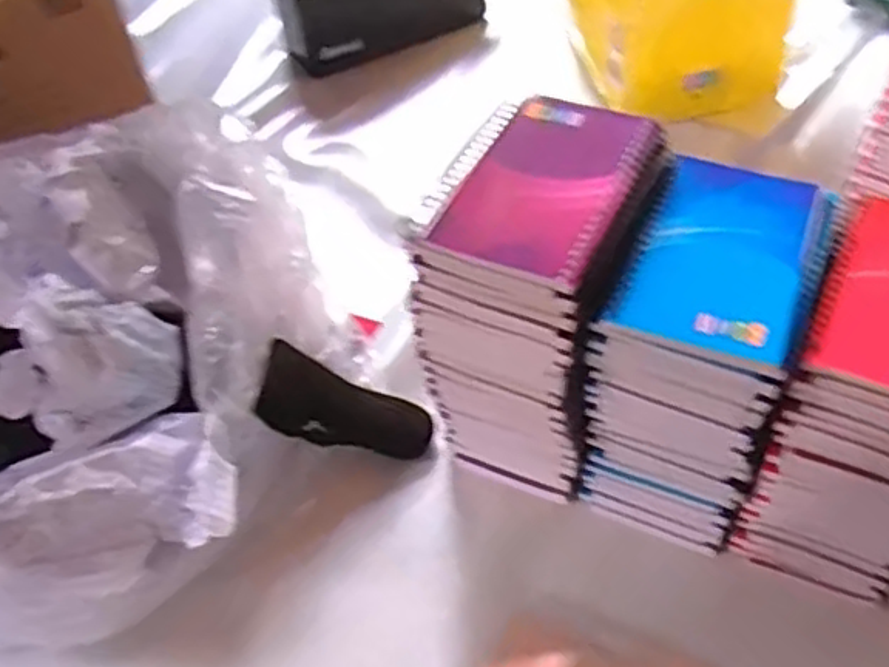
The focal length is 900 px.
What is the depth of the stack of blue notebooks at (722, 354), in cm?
51.5
